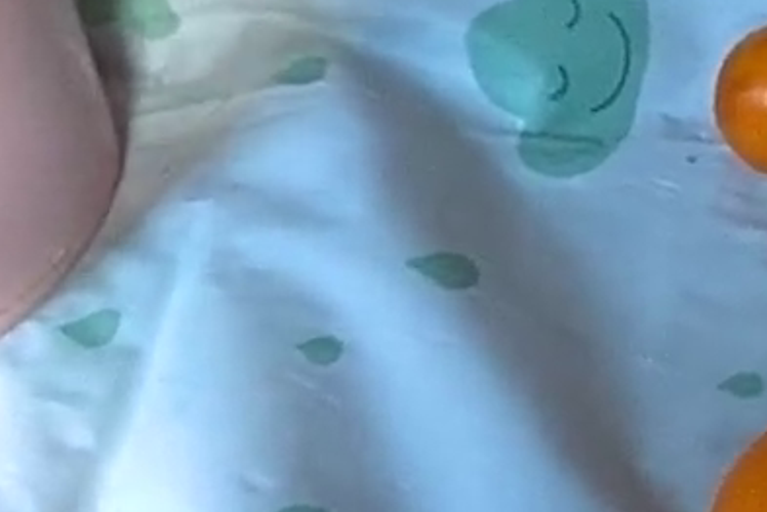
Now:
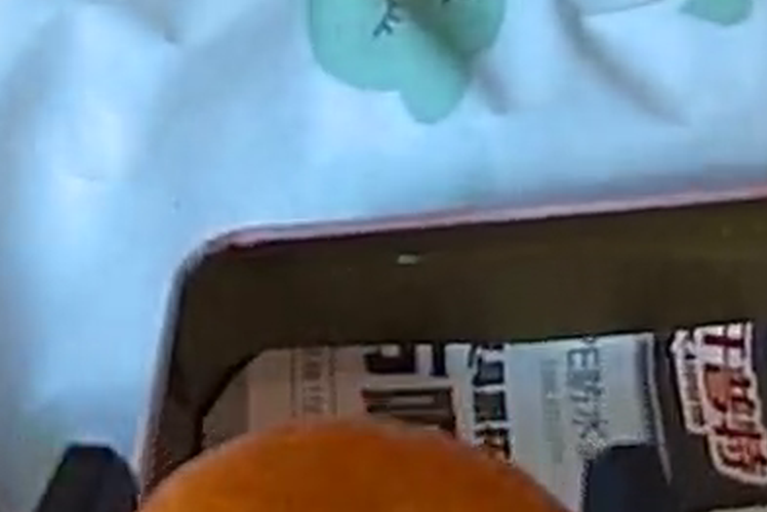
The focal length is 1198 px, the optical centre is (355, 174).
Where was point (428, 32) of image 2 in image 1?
out of view
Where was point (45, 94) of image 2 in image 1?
out of view
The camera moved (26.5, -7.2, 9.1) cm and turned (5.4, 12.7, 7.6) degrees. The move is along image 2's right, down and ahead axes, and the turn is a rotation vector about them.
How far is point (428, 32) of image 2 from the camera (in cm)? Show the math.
In image 1: out of view, so can't triangulate
Estimated depth ≈ 21.9 cm
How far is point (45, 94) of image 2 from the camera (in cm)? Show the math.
In image 1: out of view, so can't triangulate
Estimated depth ≈ 22.0 cm
